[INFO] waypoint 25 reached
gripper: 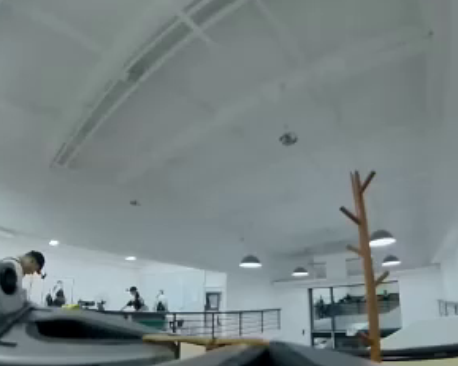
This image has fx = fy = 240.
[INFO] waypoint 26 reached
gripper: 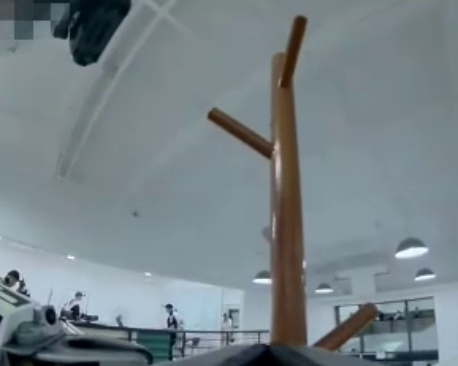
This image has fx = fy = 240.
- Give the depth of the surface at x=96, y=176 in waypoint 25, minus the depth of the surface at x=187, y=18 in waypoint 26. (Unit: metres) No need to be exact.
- 2.5 m.
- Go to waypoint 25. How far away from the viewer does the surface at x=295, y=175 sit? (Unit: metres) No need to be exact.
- 4.2 m.
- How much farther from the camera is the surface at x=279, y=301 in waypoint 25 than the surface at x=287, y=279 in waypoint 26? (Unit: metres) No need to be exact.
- 6.5 m.
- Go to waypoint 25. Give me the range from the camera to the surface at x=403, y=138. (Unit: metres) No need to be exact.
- 3.1 m.
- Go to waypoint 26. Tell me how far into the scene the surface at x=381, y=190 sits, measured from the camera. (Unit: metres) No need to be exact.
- 3.5 m.
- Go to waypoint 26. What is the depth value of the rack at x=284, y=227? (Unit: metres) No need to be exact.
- 0.2 m.
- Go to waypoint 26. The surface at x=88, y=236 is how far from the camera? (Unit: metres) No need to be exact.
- 4.2 m.
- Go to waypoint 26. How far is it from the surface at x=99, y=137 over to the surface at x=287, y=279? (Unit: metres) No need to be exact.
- 3.8 m.
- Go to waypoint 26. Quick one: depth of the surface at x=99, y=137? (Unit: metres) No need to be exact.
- 3.3 m.
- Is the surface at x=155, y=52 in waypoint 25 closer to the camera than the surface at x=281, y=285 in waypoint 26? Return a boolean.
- False
